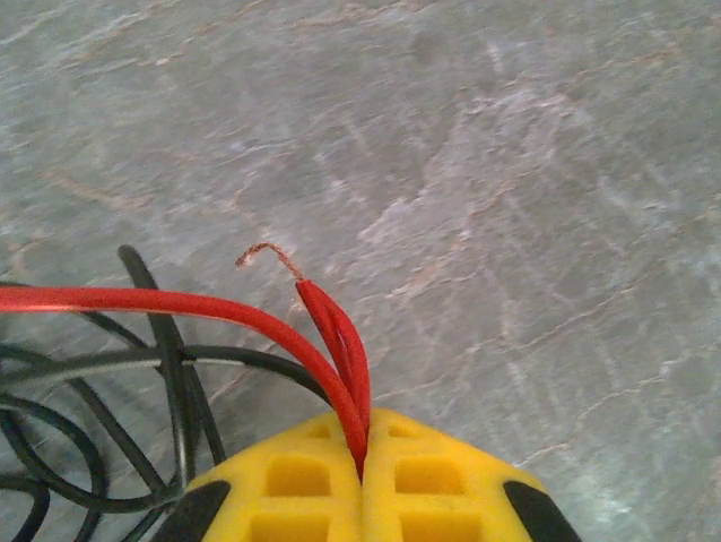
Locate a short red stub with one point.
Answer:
(339, 327)

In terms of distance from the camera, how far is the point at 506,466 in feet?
0.223

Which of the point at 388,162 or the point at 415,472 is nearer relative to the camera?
the point at 415,472

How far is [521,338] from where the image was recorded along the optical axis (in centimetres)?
14.8

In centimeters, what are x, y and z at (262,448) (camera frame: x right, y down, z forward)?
(-1.6, 3.0, 7.4)

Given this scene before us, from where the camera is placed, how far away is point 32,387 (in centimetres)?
12.2

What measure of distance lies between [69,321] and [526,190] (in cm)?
15.1

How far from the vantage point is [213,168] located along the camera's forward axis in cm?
13.8

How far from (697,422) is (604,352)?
4.4 centimetres

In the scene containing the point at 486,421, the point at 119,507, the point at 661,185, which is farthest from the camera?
the point at 661,185

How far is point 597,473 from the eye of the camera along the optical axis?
14.7 cm

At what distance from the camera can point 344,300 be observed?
0.140 m

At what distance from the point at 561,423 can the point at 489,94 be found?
117mm

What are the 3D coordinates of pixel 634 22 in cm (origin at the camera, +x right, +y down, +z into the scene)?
(11.0, -9.9, 17.3)

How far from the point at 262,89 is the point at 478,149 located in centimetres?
7.6

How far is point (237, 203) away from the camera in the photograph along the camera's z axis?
13.8cm

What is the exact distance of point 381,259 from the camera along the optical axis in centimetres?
14.3

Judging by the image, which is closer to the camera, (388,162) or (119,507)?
(119,507)

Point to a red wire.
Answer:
(170, 302)
